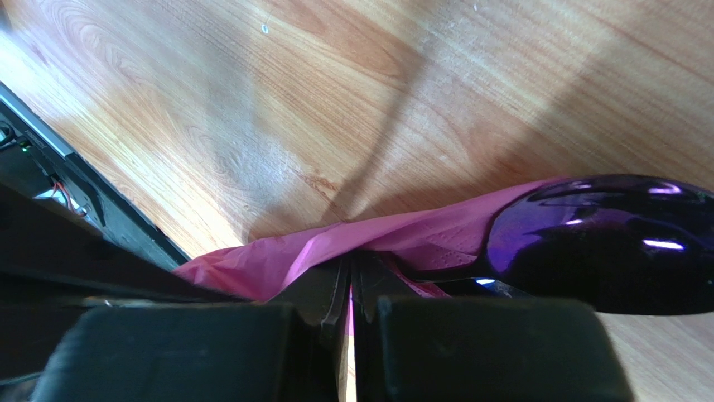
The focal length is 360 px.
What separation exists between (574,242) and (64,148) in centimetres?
47.1

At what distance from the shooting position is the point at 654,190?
0.238ft

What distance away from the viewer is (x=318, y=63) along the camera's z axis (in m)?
0.11

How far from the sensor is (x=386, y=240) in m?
0.12

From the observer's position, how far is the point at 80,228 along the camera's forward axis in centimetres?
11.0

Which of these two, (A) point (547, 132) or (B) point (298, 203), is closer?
(A) point (547, 132)

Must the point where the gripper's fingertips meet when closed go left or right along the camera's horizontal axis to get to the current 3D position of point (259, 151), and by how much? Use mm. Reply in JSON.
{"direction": "left", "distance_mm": 41}

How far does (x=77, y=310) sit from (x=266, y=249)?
0.291 ft

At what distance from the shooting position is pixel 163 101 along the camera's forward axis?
18.9 centimetres

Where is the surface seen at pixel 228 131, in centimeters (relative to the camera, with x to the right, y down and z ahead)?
(-5.7, -3.2, 16.7)

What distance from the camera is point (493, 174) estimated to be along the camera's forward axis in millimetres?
99

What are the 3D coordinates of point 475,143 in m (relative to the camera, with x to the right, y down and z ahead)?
(0.033, -0.015, 0.097)

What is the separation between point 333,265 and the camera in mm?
106

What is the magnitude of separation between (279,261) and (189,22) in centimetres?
11.2

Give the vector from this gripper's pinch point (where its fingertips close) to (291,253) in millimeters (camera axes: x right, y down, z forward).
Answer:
(-29, 9, 24)

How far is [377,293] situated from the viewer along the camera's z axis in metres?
0.09

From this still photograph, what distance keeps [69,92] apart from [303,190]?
0.23 metres

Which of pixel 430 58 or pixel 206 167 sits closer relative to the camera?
pixel 430 58

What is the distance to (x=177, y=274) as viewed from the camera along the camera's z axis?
13.8cm

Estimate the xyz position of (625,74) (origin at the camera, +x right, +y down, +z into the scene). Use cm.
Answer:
(5.4, -2.5, 7.0)

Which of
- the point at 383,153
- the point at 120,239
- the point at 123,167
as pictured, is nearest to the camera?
the point at 383,153

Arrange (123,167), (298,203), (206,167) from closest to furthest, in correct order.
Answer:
1. (298,203)
2. (206,167)
3. (123,167)

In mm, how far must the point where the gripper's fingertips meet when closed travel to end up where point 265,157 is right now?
53

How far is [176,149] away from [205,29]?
96 mm

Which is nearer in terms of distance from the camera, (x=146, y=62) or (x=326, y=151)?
(x=326, y=151)

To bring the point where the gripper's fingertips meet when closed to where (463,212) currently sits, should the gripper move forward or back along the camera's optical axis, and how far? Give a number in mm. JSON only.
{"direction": "back", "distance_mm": 45}

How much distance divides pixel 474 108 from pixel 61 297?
0.13 m
